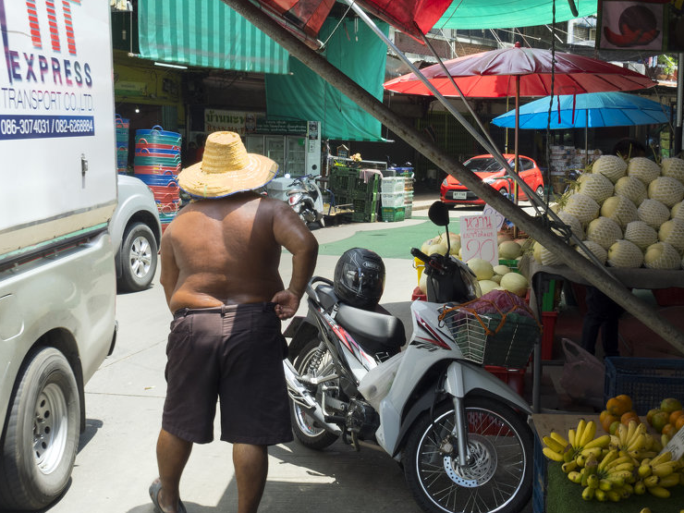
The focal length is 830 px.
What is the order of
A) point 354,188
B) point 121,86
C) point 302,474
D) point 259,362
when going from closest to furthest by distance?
point 259,362, point 302,474, point 121,86, point 354,188

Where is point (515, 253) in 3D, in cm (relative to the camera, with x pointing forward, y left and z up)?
(743, -156, 3)

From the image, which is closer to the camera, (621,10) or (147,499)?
(147,499)

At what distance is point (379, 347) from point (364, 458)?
90 cm

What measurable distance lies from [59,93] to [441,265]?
2.27 m

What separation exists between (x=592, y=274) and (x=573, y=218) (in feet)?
8.04

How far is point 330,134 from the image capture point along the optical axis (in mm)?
19592

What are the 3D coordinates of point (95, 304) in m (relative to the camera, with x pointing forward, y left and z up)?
(5.11, 1.49, -0.29)

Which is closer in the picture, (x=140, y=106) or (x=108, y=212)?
(x=108, y=212)

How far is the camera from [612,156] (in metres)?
5.00

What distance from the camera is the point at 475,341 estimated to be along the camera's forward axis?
4.32m

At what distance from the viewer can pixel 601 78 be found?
9447 mm

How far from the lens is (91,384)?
6.87m

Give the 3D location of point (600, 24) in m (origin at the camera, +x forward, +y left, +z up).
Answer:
(6.15, -1.93, 1.73)

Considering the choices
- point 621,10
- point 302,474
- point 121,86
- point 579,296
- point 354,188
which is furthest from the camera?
point 354,188

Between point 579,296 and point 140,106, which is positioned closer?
point 579,296

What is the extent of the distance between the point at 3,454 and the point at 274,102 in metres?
15.3

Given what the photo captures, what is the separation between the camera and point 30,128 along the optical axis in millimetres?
4169

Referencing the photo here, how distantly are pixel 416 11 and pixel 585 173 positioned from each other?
1470 millimetres

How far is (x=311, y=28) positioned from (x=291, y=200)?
13764 millimetres

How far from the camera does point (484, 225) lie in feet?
20.0

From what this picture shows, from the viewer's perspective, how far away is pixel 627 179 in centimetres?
485

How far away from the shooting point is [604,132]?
32.9 meters
